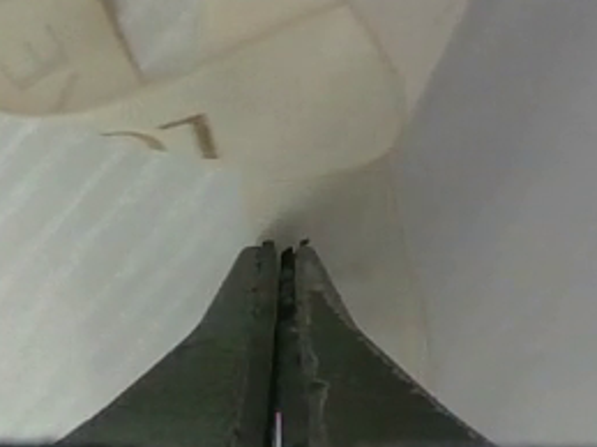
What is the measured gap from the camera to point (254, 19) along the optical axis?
13.7cm

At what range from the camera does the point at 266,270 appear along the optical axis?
13.1 centimetres

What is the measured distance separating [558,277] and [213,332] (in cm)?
7.1

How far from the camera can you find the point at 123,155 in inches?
5.73

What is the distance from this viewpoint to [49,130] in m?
0.143

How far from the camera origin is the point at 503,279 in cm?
15.8

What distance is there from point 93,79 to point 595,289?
8.4 centimetres

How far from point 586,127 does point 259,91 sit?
0.169ft

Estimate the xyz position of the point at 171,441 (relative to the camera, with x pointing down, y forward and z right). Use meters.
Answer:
(0.017, 0.079, -0.010)

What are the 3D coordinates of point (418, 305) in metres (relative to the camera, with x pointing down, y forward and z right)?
(0.012, 0.157, 0.019)

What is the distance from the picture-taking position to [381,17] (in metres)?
0.098

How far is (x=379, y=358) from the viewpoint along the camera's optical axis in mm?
100

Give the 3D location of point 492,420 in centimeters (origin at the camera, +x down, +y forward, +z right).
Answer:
(3.2, 16.5, 3.1)

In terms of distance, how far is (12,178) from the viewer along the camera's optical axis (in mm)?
145

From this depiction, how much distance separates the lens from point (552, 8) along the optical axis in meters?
0.146

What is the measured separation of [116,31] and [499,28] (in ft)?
0.183

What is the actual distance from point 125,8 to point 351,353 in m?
0.064
